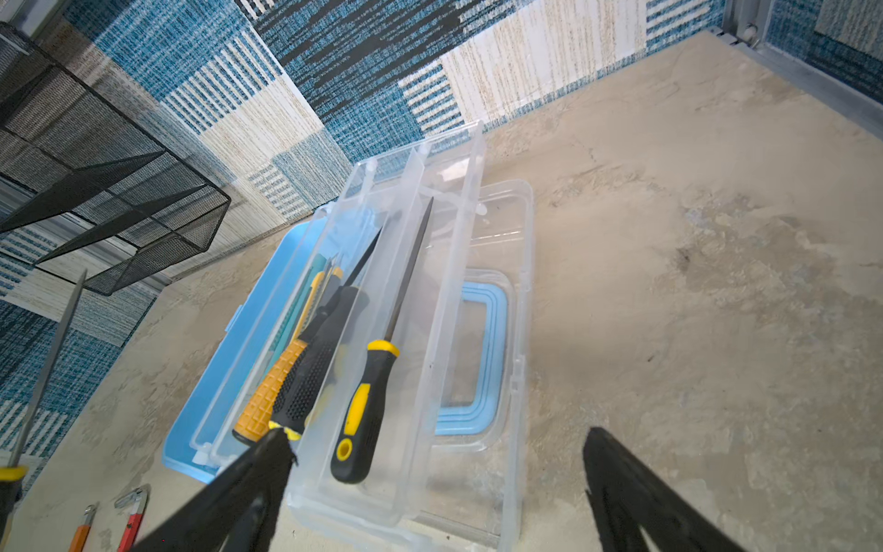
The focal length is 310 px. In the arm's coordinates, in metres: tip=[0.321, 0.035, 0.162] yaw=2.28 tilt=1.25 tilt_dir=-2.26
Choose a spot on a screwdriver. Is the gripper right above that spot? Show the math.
Screwdriver: at (357, 439)
Going straight down, the gripper lands at: (542, 514)
Error right in the picture ≈ -0.052 m
Error up in the picture ≈ 0.016 m
Picture right, in the arm's axes = (cos(yaw), sin(yaw)) = (cos(2.28), sin(2.28)) = (-0.651, 0.759)
Picture up, in the arm's axes = (-sin(yaw), cos(yaw)) = (-0.759, -0.651)
Move = error right × picture right + error up × picture up = -0.052 × (-0.651, 0.759) + 0.016 × (-0.759, -0.651) = (0.022, -0.050) m
New position = tip + move = (0.321, 0.035) + (0.022, -0.050) = (0.343, -0.015) m
Length of the move = √(0.022² + (-0.050)²) = 0.055 m
Lined up (within 0.02 m)? 0.055 ≥ 0.02, so no
